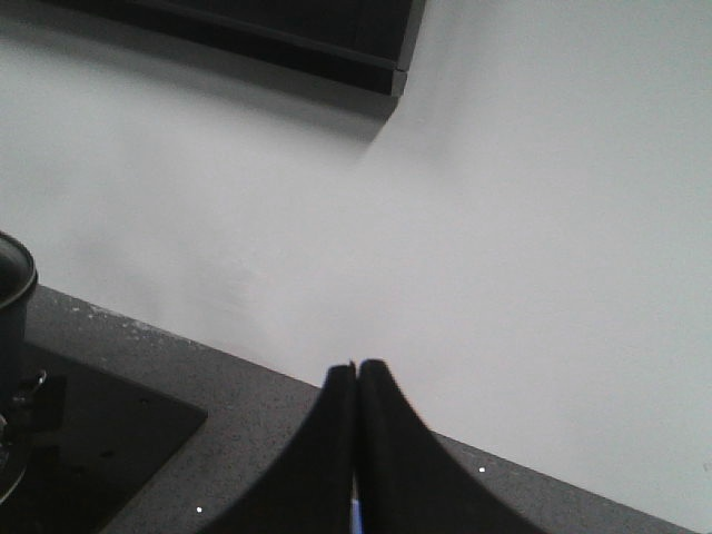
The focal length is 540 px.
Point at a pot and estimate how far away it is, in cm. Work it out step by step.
Pixel: (18, 273)
Edges: (18, 241), (18, 387)
Size in pixels = 387 - 241 = 146 px
Physical size ~ 9.6 cm
Distance from the camera = focal length * physical size / size in pixels = 540 * 9.6 / 146 = 35.5 cm
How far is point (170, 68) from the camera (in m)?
0.501
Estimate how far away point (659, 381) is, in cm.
46.8
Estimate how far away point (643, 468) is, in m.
0.493
